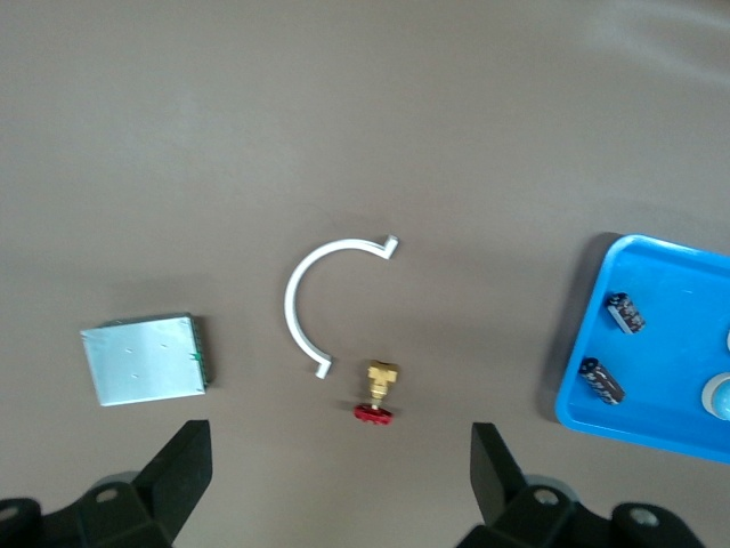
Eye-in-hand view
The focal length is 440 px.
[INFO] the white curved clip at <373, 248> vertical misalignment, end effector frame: 66 mm up
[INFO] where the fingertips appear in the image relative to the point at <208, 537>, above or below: above
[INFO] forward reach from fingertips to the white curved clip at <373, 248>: 373 mm
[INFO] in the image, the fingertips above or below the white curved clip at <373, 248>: below
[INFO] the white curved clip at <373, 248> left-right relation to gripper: right
